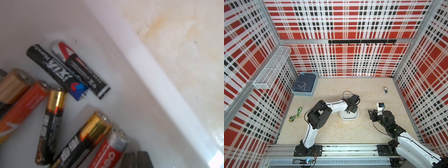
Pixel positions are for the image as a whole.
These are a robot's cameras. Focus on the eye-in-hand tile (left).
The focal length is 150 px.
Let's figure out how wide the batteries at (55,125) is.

1.1 centimetres

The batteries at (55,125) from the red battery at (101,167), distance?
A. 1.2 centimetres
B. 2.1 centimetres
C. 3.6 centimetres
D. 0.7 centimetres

C

